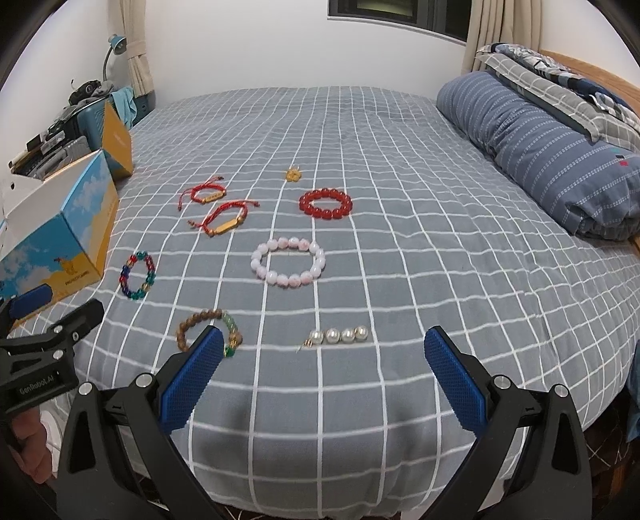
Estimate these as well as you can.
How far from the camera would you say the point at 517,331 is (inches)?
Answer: About 7.8 in.
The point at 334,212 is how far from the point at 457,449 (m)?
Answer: About 0.297 m.
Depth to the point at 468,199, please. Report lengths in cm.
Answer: About 37.2 cm.
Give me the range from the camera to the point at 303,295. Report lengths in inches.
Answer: About 9.1 in.
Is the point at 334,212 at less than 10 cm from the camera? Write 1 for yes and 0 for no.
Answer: 0
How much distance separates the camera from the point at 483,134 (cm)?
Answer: About 58.6 cm.
